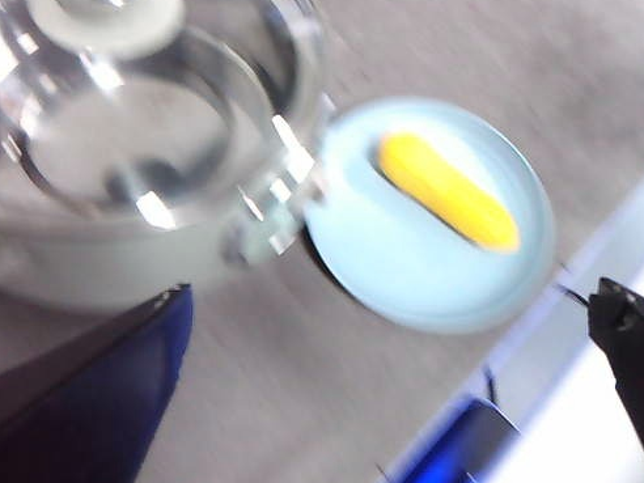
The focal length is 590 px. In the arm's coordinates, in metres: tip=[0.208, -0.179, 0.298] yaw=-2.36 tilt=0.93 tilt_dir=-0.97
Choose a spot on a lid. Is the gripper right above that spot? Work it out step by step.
Lid: at (144, 49)
Where the gripper would land: (290, 458)
Offset right in the picture ≈ -0.100 m
Offset up in the picture ≈ 0.166 m
Picture right, in the arm's axes = (cos(yaw), sin(yaw)) = (cos(-2.36), sin(-2.36)) = (-0.710, -0.704)
Picture up, in the arm's axes = (-sin(yaw), cos(yaw)) = (0.704, -0.710)
Move = offset right × picture right + offset up × picture up = -0.100 × (-0.710, -0.704) + 0.166 × (0.704, -0.710) = (0.188, -0.047) m
Goal = tip + move = (0.208, -0.179) + (0.188, -0.047) = (0.396, -0.226) m
Length of the move = √(0.188² + (-0.047)²) = 0.194 m
Lined up (within 0.02 m)? 0.194 ≥ 0.02, so no
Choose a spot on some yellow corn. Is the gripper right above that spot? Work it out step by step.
Yellow corn: at (409, 160)
Where the gripper would land: (290, 458)
Offset right in the picture ≈ 0.070 m
Offset up in the picture ≈ 0.207 m
Picture right, in the arm's axes = (cos(yaw), sin(yaw)) = (cos(-2.36), sin(-2.36)) = (-0.710, -0.704)
Picture up, in the arm's axes = (-sin(yaw), cos(yaw)) = (0.704, -0.710)
Move = offset right × picture right + offset up × picture up = 0.070 × (-0.710, -0.704) + 0.207 × (0.704, -0.710) = (0.096, -0.196) m
Goal = tip + move = (0.208, -0.179) + (0.096, -0.196) = (0.304, -0.375) m
Length of the move = √(0.096² + (-0.196)²) = 0.218 m
Lined up (within 0.02 m)? 0.218 ≥ 0.02, so no
